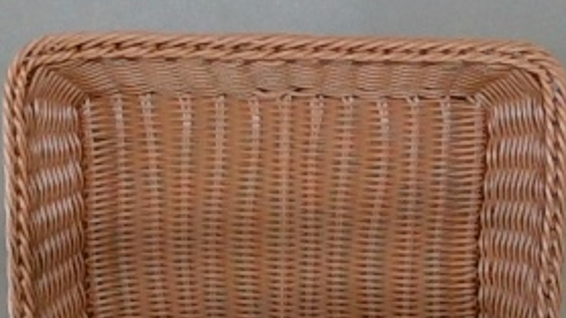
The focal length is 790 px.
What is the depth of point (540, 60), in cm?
47.4
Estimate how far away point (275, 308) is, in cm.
55.3
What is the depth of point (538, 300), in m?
0.50
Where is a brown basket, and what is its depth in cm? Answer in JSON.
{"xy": [267, 227], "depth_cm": 54.4}
